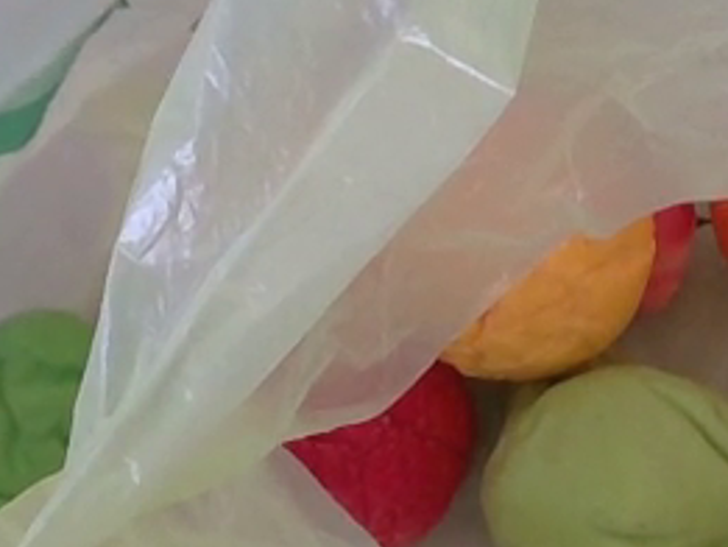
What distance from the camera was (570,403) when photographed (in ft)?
0.813

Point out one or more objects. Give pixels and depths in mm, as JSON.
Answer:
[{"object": "green pear", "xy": [15, 408], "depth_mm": 282}]

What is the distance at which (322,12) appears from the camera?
0.321 feet

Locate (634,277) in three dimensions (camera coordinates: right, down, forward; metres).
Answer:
(0.063, 0.001, 0.258)

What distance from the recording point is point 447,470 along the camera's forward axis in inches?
10.66

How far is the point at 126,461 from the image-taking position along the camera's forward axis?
0.092 metres

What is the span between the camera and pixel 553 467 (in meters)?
0.241

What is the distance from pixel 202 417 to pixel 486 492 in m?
0.171

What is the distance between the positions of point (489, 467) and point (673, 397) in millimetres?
44

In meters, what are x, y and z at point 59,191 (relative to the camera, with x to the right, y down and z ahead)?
(-0.108, -0.029, 0.387)

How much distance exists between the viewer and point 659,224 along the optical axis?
0.275m

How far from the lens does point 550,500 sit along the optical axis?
240mm

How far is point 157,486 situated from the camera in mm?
95
